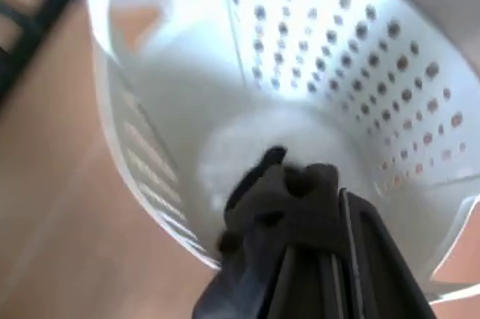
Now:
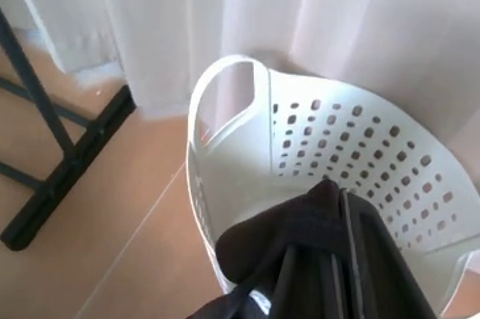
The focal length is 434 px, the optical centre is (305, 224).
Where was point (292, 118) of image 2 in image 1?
[260, 11]
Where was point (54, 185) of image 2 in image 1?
out of view
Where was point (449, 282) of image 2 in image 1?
[449, 229]
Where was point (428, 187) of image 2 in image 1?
[433, 105]
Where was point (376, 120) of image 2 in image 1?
[371, 15]
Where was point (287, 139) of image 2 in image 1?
[257, 39]
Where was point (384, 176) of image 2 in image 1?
[381, 88]
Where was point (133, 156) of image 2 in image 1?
[80, 60]
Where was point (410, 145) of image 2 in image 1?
[414, 49]
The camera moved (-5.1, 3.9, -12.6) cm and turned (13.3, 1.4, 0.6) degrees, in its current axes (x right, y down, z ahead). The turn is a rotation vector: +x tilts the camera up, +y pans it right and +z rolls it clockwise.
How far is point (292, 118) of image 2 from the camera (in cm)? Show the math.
Same point in image 1: (260, 11)
Lens distortion: small
Without the rotation = (260, 11) rotated by (-13.3, -1.4, -0.6) degrees = (252, 125)
Disparity in x = 252 − 292 = -40 px
Pixels from centre = 252 − 305 = -53 px
Depth = (focal length × move right − pixels from centre × move ahead) ÷ disparity = (434 × (-5.1) − (-53) × (-12.6)) ÷ (-40) = (-2213.4 − 667.8) ÷ (-40) = -2881.2 ÷ (-40) = 72.0 cm
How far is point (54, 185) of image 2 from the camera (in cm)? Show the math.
Same point in image 1: out of view, so can't triangulate
Estimated depth ≈ 82.0 cm
